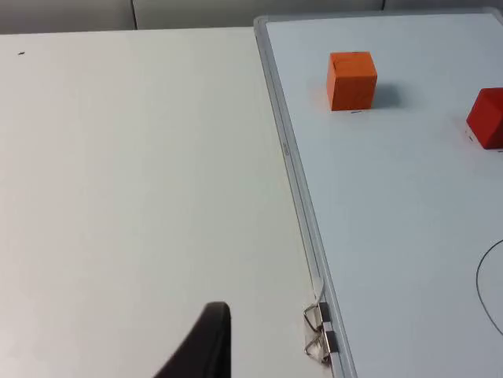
(1) what is distance between the orange cube at pixel <350, 79> and the whiteboard at pixel <393, 220>
Use centimeters.
Solution: about 18.2 centimeters
(2) Distance of the whiteboard at pixel <393, 220> from the lens? Use centimeters.
Solution: about 49.3 centimeters
(3) Edge to edge, how wide is the orange cube at pixel <350, 79>? Use centimeters.
Solution: about 5.8 centimeters
(4) Guess how far the orange cube at pixel <350, 79> is from the lens. Use centimeters.
Solution: about 57.0 centimeters
(5) What is the depth value of the table at pixel <141, 172>? Use centimeters.
Solution: about 53.4 centimeters
